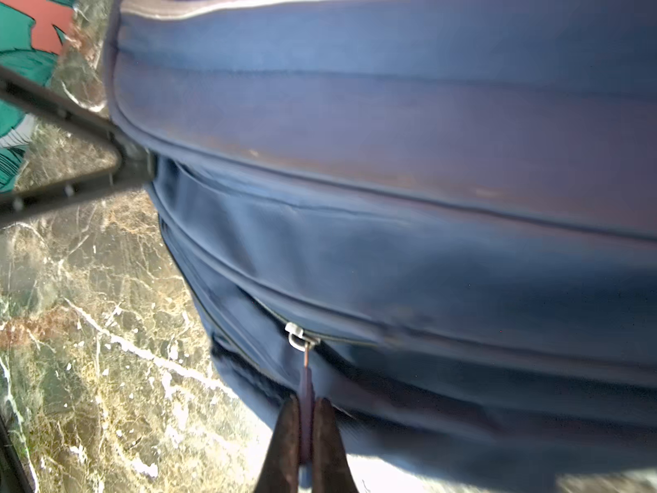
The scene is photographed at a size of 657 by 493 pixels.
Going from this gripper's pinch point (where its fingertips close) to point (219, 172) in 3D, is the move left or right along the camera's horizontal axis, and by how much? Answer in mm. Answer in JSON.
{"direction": "left", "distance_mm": 26}

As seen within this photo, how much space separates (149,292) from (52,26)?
503 mm

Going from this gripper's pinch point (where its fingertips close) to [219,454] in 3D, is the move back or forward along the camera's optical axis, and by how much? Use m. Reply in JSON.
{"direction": "forward", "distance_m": 0.097}

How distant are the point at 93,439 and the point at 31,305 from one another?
211 millimetres

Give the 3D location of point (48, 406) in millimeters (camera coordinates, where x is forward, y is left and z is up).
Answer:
(277, 318, -170)

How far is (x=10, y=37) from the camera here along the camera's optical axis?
0.384 metres

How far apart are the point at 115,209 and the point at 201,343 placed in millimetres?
188

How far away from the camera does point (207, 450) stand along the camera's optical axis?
0.193 metres

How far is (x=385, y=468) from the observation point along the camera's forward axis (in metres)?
0.151

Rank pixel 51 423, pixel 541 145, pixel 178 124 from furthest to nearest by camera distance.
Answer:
1. pixel 51 423
2. pixel 178 124
3. pixel 541 145

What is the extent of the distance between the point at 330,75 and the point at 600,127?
0.070 metres

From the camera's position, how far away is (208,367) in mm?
205

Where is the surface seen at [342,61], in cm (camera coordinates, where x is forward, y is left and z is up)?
(8.4, -0.4, 5.1)

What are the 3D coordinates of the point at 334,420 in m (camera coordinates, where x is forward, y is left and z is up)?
(0.080, -0.001, -0.048)

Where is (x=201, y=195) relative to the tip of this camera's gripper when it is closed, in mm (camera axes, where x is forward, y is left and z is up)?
(10, 39, 71)

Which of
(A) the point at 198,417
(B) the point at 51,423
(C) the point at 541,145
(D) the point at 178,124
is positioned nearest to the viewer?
(C) the point at 541,145

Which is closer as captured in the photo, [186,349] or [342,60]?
[342,60]

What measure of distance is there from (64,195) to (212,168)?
0.060 meters

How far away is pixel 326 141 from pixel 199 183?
0.169 ft

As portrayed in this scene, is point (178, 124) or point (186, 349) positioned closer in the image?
point (178, 124)

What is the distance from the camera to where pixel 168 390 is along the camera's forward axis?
21.6 cm

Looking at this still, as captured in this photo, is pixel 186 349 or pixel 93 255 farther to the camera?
pixel 93 255

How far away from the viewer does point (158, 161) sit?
10.7cm

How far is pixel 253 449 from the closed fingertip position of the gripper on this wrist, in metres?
0.124

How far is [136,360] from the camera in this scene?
9.26 inches

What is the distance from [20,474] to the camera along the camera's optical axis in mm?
277

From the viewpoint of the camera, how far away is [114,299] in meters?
0.261
